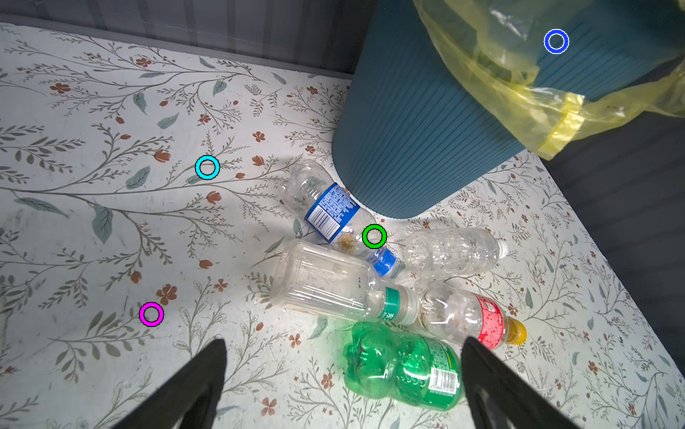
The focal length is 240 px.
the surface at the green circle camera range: 280 mm
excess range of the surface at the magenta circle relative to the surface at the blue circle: 74 mm
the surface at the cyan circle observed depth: 293 mm
